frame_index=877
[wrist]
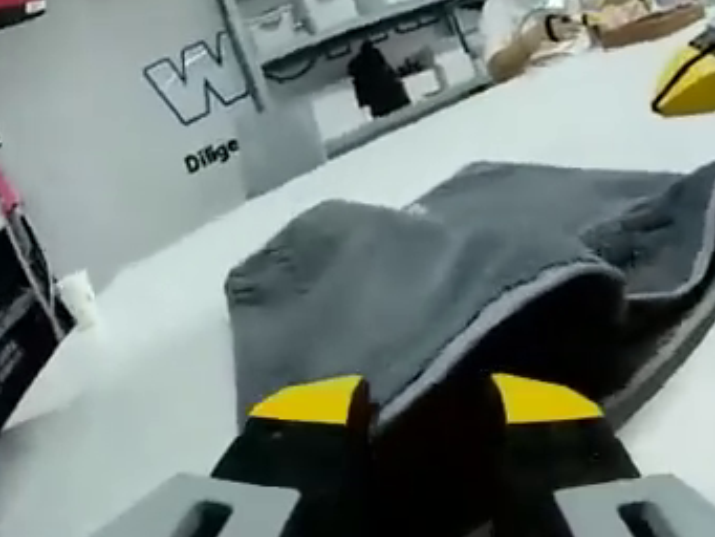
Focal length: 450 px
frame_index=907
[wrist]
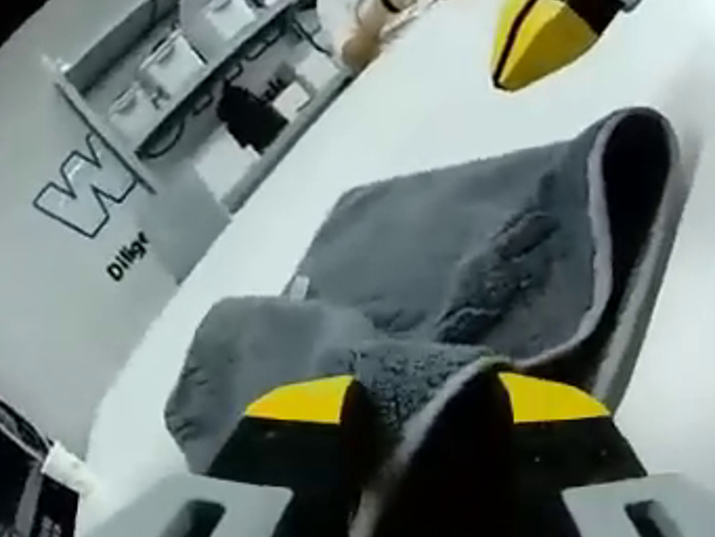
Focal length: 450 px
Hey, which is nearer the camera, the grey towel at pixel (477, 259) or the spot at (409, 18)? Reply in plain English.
The grey towel at pixel (477, 259) is closest.
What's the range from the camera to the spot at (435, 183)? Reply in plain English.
Looks like 13.1 in.
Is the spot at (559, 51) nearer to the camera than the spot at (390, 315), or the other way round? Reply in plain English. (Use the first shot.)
The nearer one is the spot at (390, 315).
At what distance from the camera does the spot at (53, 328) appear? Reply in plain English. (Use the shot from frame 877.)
The camera is 93.9 in from the spot at (53, 328).
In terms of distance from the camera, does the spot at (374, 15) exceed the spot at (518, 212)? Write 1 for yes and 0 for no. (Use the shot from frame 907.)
1
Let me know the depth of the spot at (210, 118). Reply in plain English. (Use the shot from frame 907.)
It's roughly 108.6 in from the lens.
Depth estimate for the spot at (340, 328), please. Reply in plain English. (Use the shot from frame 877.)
Depth: 10.0 in.
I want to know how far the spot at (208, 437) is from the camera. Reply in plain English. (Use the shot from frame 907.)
Roughly 13.0 in from the viewpoint.
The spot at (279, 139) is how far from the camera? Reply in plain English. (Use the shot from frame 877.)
Depth: 80.8 in.
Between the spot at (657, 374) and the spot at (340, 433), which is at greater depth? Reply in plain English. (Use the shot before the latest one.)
The spot at (657, 374) is deeper.
